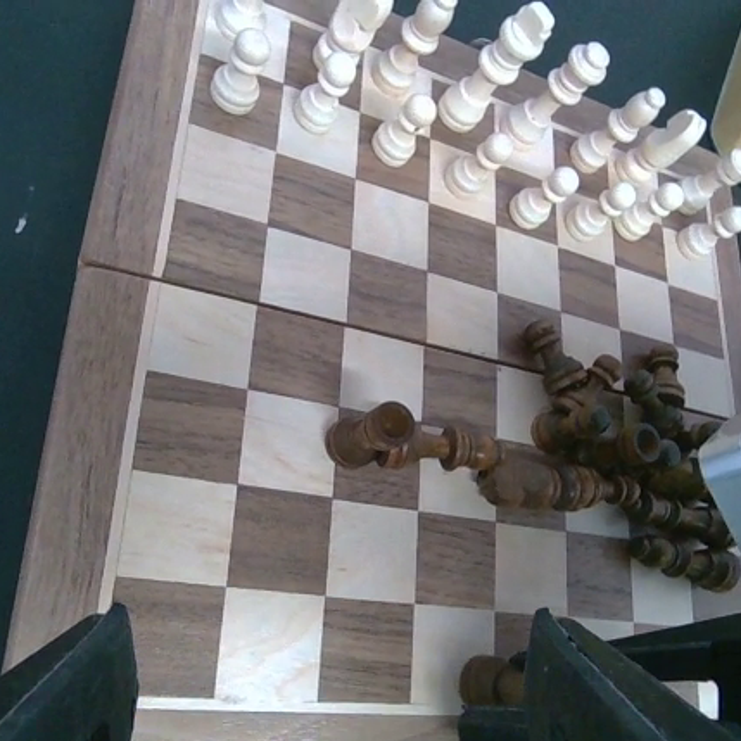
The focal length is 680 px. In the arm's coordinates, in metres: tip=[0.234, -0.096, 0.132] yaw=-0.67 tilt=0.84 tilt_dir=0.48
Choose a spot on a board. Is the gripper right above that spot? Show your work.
Board: pixel (278, 284)
Spot straight below the gripper: (182, 639)
Offset right in the picture: about 0.023 m
Offset up in the picture: about 0.110 m
Picture right, in the arm's axes = (cos(yaw), sin(yaw)) = (cos(-0.67), sin(-0.67)) = (0.784, -0.621)
Picture up, in the arm's axes = (-sin(yaw), cos(yaw)) = (0.621, 0.784)
Move = offset right * picture right + offset up * picture up = 0.023 * (0.784, -0.621) + 0.110 * (0.621, 0.784) = (0.086, 0.072) m
New position = tip + move = (0.234, -0.096) + (0.086, 0.072) = (0.320, -0.024) m
Distance to move = sqrt(0.086^2 + 0.072^2) = 0.112 m
Lined up (within 0.02 m)? 0.112 >= 0.02, so no
